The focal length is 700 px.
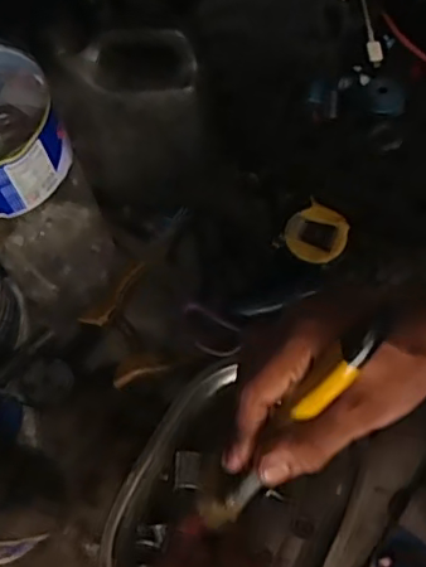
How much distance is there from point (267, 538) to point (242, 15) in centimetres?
38.0

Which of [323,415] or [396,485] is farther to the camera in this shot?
[396,485]

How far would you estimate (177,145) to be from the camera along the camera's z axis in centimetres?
55.4

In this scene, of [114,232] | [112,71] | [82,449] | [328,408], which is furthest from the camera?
[114,232]

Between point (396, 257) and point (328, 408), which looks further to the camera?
point (396, 257)

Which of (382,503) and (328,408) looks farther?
(382,503)

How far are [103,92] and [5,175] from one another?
0.453 ft

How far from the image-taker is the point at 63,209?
610 mm

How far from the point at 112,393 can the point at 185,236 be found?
0.150 metres

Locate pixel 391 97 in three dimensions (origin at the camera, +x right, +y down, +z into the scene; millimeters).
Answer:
(151, -158, 590)

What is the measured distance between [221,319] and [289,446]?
0.671 feet

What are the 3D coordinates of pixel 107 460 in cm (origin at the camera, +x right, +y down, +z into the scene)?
(-8.3, 13.9, 56.2)

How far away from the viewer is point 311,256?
0.584 m

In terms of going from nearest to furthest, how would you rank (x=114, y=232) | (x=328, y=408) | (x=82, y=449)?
1. (x=328, y=408)
2. (x=82, y=449)
3. (x=114, y=232)

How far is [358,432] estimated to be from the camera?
1.279 feet

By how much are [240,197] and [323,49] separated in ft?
0.519

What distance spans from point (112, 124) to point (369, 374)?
279 millimetres

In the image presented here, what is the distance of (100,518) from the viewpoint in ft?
1.789

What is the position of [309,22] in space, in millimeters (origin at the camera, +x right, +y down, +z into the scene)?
(71, -194, 511)

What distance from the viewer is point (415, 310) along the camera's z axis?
40.7cm

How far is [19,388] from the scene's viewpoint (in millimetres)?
578

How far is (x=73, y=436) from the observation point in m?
0.565

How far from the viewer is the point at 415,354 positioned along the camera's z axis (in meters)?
0.388
